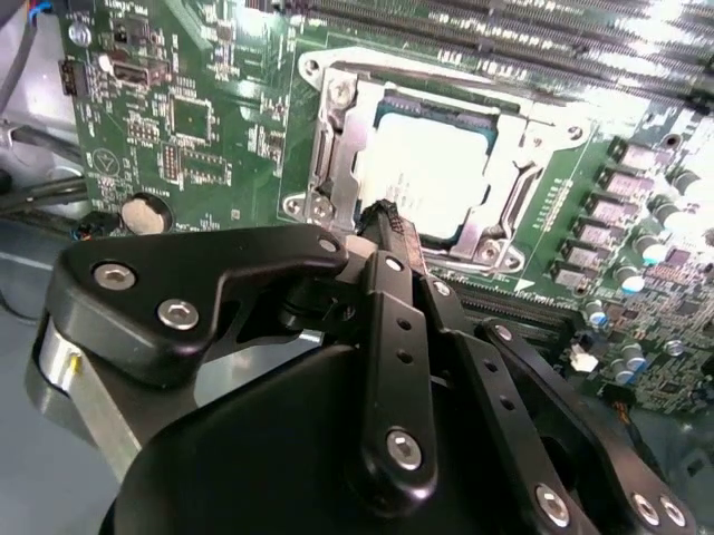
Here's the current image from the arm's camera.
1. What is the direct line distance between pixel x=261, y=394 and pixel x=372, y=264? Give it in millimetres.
55
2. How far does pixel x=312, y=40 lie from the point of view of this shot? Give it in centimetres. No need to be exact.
15
